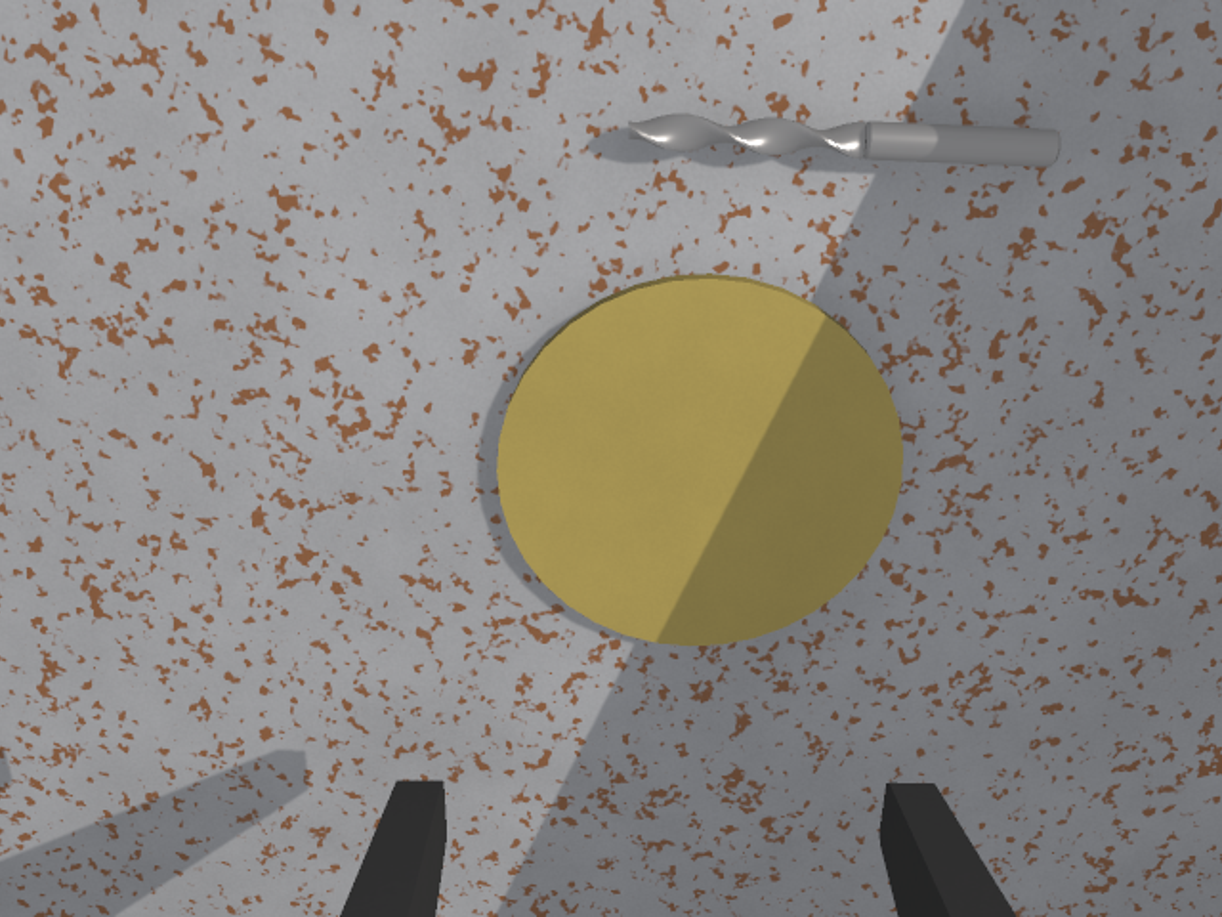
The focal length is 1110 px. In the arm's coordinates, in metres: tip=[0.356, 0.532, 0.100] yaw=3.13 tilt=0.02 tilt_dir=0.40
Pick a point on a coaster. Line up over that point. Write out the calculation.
Coaster: pixel (699, 459)
Spot straight below the gripper: (650, 512)
Offset right in the picture ≈ 0.010 m
Offset up in the picture ≈ 0.013 m
Picture right, in the arm's axes = (cos(yaw), sin(yaw)) = (cos(3.13), sin(3.13)) = (-1.000, 0.012)
Picture up, in the arm's axes = (-sin(yaw), cos(yaw)) = (-0.012, -1.000)
Move = offset right × picture right + offset up × picture up = 0.010 × (-1.000, 0.012) + 0.013 × (-0.012, -1.000) = (-0.010, -0.013) m
Goal = tip + move = (0.356, 0.532) + (-0.010, -0.013) = (0.346, 0.519) m
Length of the move = √((-0.010)² + (-0.013)²) = 0.016 m
Lined up before moving (within 0.02 m)? 0.016 < 0.02, so yes
